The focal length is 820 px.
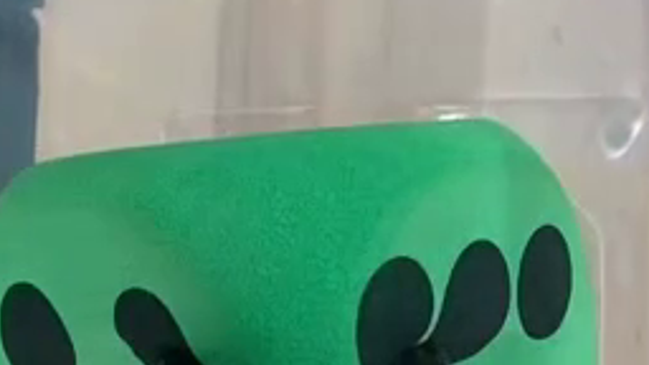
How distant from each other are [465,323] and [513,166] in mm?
24

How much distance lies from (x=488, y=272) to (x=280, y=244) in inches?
1.34

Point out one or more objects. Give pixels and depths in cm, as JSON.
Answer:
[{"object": "green dotted die", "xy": [275, 285], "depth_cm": 9.3}]

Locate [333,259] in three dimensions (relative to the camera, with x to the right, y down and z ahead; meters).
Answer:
(0.001, 0.009, 0.095)

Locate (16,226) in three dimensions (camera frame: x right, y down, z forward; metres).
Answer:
(-0.045, 0.006, 0.117)

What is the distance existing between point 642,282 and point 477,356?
12.6 centimetres

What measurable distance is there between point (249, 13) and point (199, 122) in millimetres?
36

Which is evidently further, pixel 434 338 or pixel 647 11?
pixel 647 11

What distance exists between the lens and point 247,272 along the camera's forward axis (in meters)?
0.09

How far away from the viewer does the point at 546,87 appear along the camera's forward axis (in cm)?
23.3

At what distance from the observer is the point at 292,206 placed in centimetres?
9.7

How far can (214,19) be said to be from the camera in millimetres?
256

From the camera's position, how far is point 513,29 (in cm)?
23.6

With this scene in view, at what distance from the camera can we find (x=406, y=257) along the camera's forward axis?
102 mm

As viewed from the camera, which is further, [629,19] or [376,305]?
[629,19]

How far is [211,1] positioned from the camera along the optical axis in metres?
0.26

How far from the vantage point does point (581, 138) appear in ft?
0.75

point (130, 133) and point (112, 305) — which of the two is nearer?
point (112, 305)
